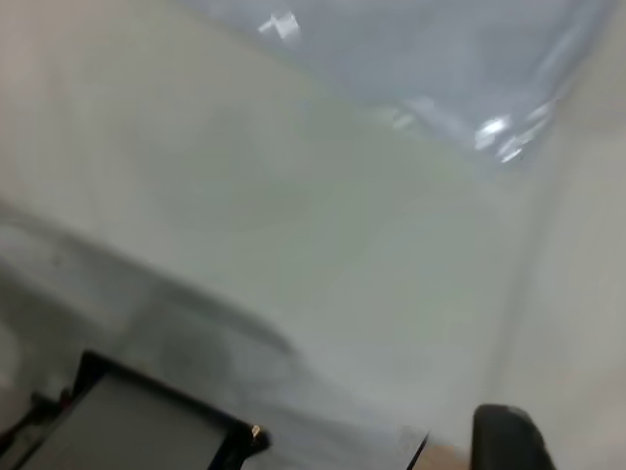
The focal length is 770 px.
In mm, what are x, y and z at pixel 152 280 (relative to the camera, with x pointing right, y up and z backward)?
(-86, -24, -411)

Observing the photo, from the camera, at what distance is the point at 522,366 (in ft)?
1.224

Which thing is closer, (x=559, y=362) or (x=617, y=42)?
(x=617, y=42)

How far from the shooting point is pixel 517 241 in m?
0.344

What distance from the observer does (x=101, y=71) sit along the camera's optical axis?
35.9cm

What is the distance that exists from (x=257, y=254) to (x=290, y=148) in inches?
2.38

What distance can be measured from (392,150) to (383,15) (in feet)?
0.190

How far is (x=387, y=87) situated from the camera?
0.326m

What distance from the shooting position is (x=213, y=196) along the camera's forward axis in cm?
37.4

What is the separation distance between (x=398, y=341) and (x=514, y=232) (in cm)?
8.3

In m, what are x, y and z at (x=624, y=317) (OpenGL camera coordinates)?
(0.138, -0.037, -0.348)

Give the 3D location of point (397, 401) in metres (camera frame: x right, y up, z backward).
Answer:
(0.044, -0.087, -0.402)

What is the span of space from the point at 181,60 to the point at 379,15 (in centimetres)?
9.2

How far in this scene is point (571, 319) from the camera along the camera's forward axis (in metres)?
0.355

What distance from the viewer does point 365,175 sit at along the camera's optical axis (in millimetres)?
348

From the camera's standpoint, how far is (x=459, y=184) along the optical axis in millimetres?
339

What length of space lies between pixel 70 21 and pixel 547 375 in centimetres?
27.6

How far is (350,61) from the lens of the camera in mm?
325

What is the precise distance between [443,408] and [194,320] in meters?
0.139

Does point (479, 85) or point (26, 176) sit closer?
point (479, 85)
